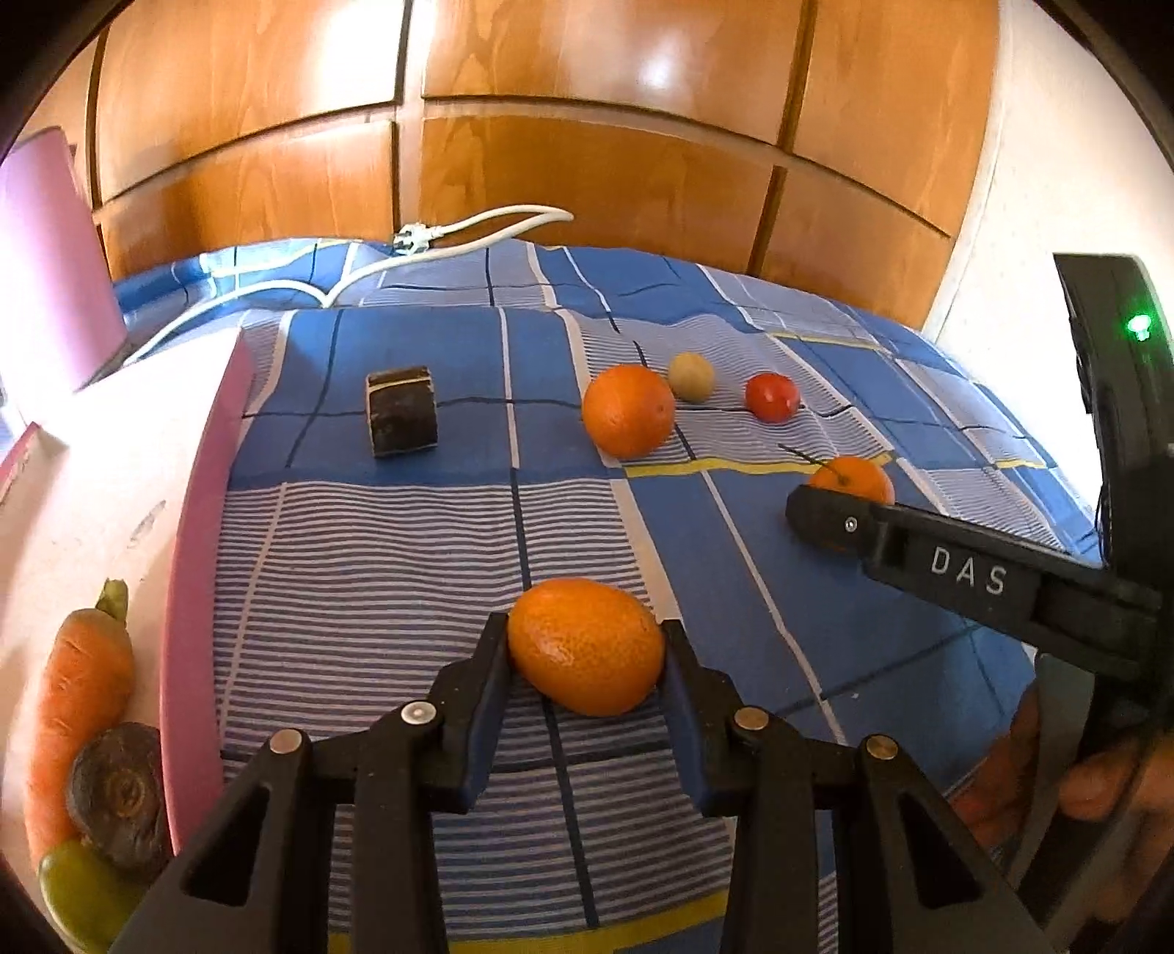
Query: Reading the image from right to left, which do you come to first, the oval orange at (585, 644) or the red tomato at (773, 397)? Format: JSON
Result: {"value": "the red tomato"}
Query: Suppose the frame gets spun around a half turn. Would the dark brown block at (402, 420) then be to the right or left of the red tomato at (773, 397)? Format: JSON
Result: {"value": "right"}
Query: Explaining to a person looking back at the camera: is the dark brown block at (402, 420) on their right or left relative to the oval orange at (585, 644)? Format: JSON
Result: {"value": "right"}
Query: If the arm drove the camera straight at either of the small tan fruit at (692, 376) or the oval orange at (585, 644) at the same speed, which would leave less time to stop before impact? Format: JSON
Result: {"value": "the oval orange"}
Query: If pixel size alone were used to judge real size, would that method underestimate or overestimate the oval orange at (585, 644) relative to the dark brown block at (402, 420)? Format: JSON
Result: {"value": "overestimate"}
